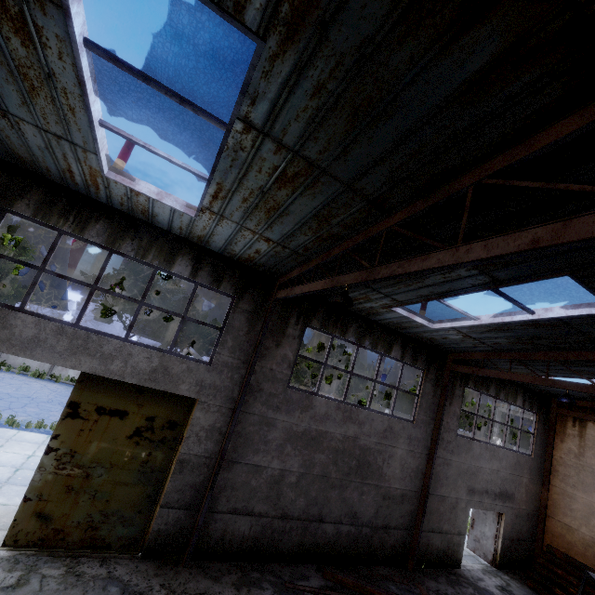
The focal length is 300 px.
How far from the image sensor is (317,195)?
201 inches

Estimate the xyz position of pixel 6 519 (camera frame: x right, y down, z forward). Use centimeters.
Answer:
(-716, 546, 733)

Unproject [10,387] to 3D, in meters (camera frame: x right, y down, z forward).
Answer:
(-15.36, 4.81, 15.94)

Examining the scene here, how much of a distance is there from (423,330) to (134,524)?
10096mm

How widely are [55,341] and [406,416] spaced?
150 ft

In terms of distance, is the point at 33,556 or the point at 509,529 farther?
the point at 509,529

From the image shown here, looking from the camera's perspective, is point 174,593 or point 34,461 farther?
point 34,461

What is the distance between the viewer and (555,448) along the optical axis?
1460 cm

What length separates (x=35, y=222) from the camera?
22.7 feet

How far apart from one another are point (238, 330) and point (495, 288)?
21.4 ft

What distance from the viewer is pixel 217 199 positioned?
6000 millimetres

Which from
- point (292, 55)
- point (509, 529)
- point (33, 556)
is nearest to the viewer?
point (292, 55)

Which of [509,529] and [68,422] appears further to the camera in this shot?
[509,529]

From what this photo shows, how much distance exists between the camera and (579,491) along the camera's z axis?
43.8 ft

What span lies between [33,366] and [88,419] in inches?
695

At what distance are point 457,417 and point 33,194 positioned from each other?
15.6 meters

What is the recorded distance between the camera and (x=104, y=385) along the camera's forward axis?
7.38m

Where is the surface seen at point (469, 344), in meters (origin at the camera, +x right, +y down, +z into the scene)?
(6.13, 1.67, 10.58)

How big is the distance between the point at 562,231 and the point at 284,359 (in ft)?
24.8

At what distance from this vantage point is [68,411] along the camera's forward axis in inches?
277

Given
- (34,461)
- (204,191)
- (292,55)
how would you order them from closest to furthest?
(292,55) → (204,191) → (34,461)

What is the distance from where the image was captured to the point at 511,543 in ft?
43.2

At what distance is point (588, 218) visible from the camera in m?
2.49
